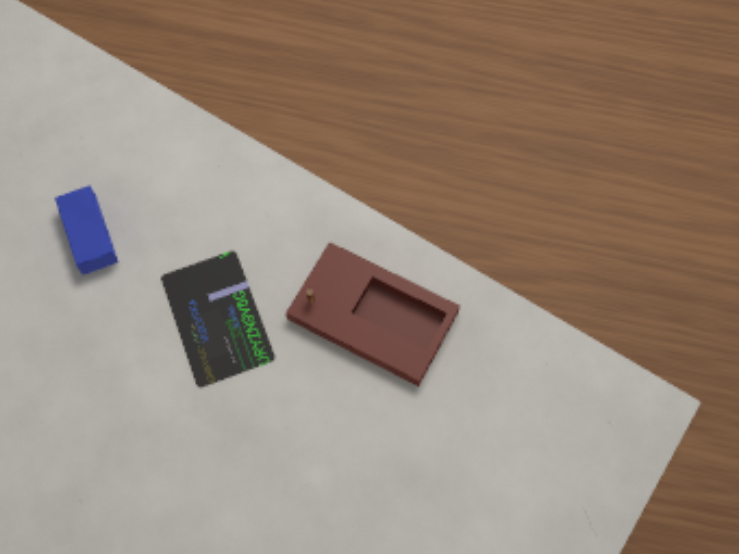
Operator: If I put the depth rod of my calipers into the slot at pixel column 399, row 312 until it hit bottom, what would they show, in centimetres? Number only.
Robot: 1
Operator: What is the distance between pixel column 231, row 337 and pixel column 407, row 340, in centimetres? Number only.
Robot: 12
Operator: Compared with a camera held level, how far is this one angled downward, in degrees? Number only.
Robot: 66
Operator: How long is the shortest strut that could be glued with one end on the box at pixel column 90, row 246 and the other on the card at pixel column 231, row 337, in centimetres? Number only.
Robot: 3
